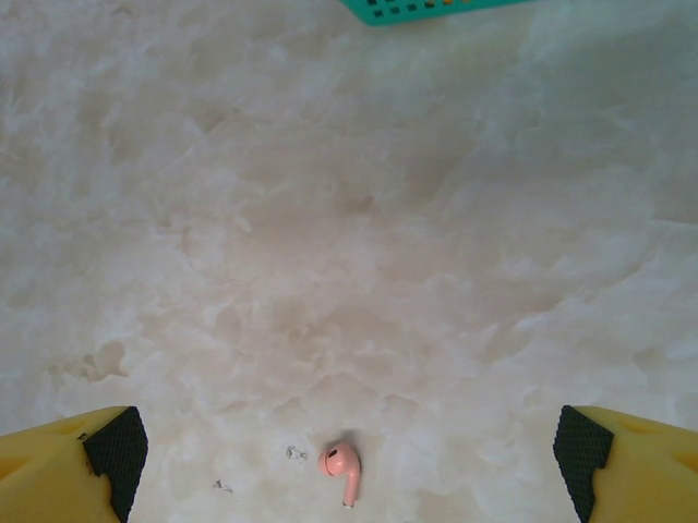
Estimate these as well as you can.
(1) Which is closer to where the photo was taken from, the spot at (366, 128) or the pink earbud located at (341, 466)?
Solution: pink earbud located at (341, 466)
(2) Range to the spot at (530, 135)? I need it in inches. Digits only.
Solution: 9.5
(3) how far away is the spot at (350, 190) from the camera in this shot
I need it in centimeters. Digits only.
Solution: 27.1
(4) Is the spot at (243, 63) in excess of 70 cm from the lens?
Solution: nope
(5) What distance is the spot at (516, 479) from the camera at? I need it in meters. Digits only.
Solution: 0.209
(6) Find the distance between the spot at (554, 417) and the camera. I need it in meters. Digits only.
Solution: 0.209
